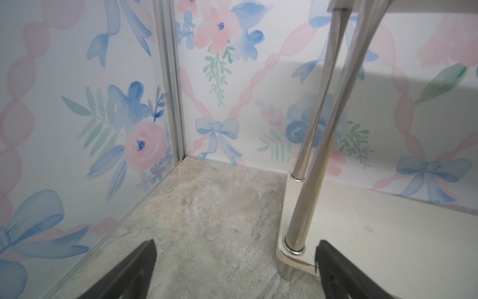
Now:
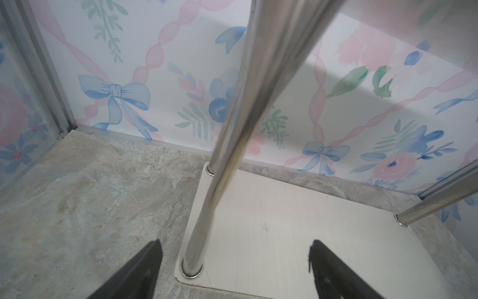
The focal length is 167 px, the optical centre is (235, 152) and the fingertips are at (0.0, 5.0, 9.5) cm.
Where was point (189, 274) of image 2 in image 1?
[294, 249]
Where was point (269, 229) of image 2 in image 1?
[373, 230]
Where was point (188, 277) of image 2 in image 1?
[292, 252]
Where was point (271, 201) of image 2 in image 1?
[369, 207]
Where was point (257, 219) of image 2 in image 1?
[355, 220]
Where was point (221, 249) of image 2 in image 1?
[321, 236]
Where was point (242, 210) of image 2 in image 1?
[336, 210]
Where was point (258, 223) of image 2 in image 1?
[358, 224]
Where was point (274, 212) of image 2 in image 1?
[376, 216]
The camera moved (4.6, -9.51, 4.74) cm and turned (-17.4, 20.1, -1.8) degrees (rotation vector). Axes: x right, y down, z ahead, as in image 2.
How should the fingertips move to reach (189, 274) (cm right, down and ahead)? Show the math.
Match in image 1: (294, 249)
Lens distortion: small
Without the rotation = (294, 249) rotated by (17.4, -20.1, 1.8) degrees = (228, 187)
Shift in y = 187 - 274 = -87 px
Pixels from centre = 187 - 152 = 35 px
Depth = (focal length * move down - pixels from centre * move ahead) / shift = (167 * (-9.51) - 35 * 4.74) / (-87) = (-1588.17 - 165.9) / (-87) = -1754.07 / (-87) = 20.2 cm
Right of the camera: about -5.5 cm
Down from the camera: about 13.8 cm
Offset = (right, down, depth) - fingertips = (-5.5, 13.8, 20.2) - (0.0, 5.0, 9.5) = (-5.5, 8.8, 10.7) cm
Would the fingertips close on that exact spot? no
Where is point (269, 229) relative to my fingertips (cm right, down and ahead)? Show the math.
Match in image 1: (373, 230)
Lens distortion: small
Without the rotation = (373, 230) rotated by (17.4, -20.1, 1.8) degrees = (286, 168)
Shift in y = 168 - 229 = -61 px
Pixels from centre = 168 - 152 = 16 px
Depth = (focal length * move down - pixels from centre * move ahead) / shift = (167 * (-9.51) - 16 * 4.74) / (-61) = (-1588.17 - 75.84) / (-61) = -1664.01 / (-61) = 27.3 cm
Right of the camera: about 5.6 cm
Down from the camera: about 11.8 cm
Offset = (right, down, depth) - fingertips = (5.6, 11.8, 27.3) - (0.0, 5.0, 9.5) = (5.6, 6.8, 17.8) cm
Would the fingertips close on that exact spot? no
